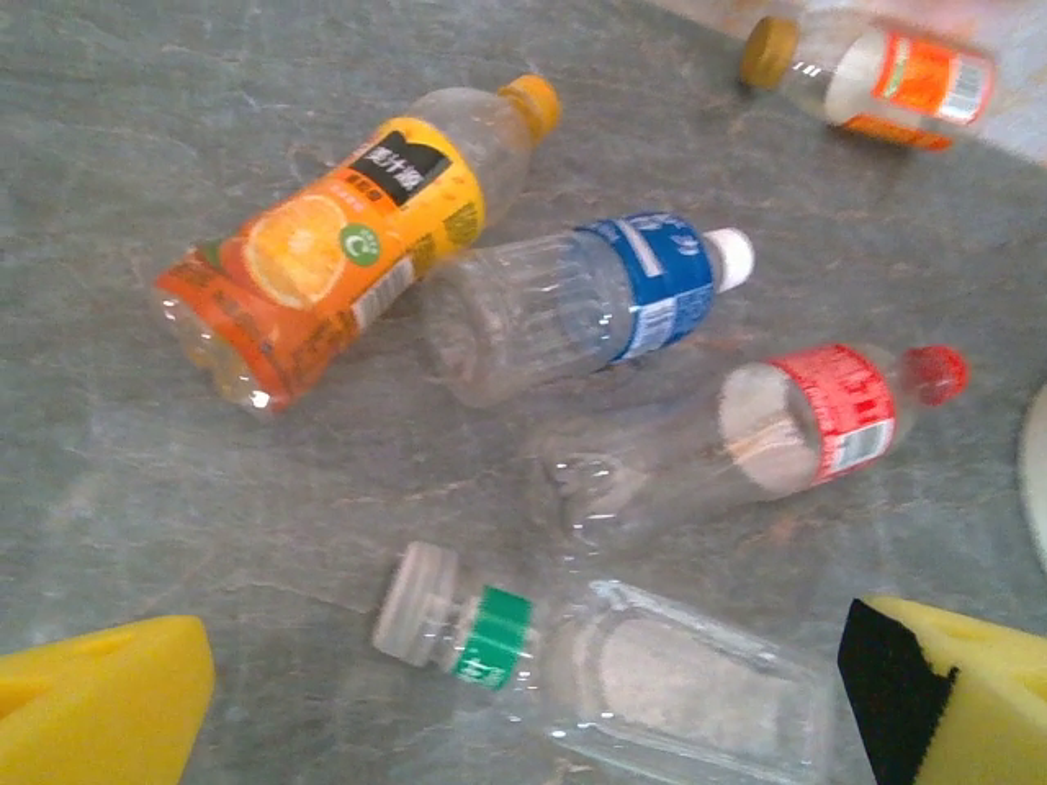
Across, is the blue-labelled bottle at (525, 314) bigger than 11 centimeters? -> no
Tell me how far into the scene the blue-labelled bottle at (525, 314) sits, measured from the camera. Give it in centimeters. -> 24.3 centimeters
